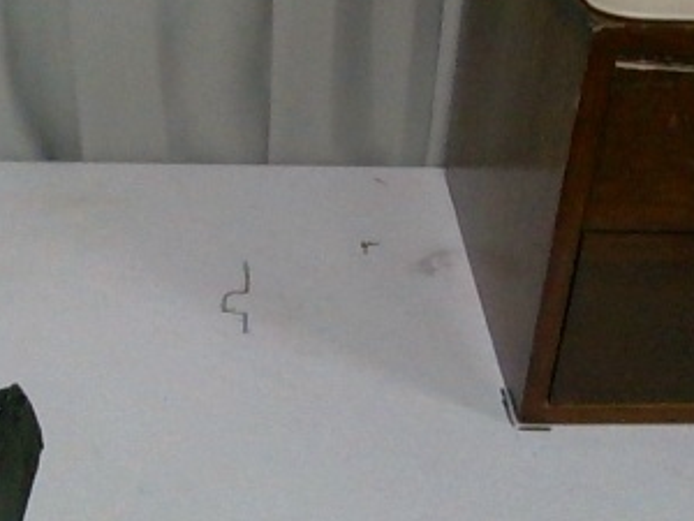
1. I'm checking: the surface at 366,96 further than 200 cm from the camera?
no
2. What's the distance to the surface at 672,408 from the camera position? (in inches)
It's roughly 18.6 in from the lens.
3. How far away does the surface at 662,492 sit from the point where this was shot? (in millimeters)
443 mm or so.
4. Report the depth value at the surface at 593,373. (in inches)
Roughly 17.9 in.
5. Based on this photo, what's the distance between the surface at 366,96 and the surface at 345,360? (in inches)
It comes to 9.1 in.
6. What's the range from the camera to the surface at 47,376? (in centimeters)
Roughly 49.5 cm from the viewpoint.
